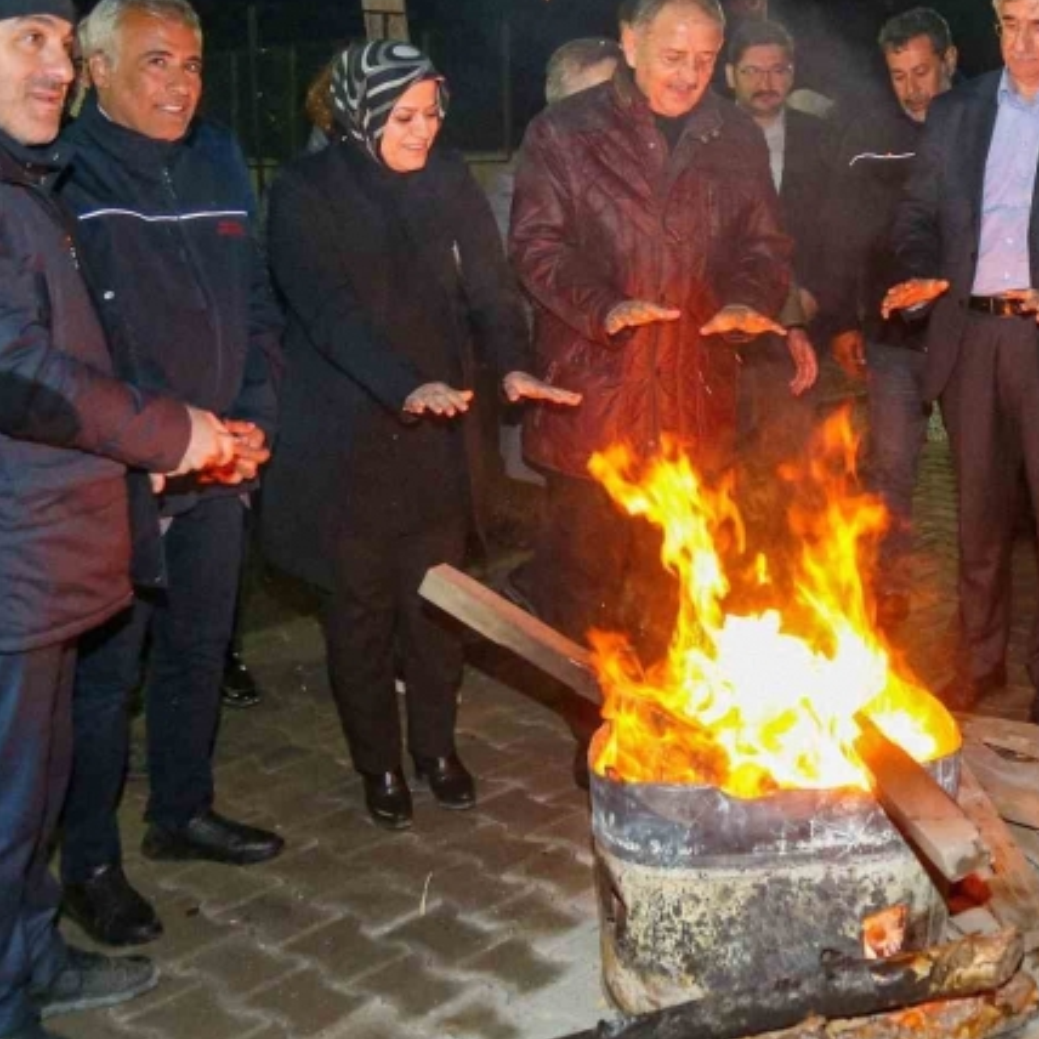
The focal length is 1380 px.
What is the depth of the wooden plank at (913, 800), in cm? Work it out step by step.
Opposite edges: (855, 717), (985, 868)
True span: about 43.9 cm
Span in pixels = sqrt((985 - 855)^2 + (868 - 717)^2) = 199 px
Distance = focal length * true span / span in pixels = 1380 * 43.9 / 199 = 304.4 cm
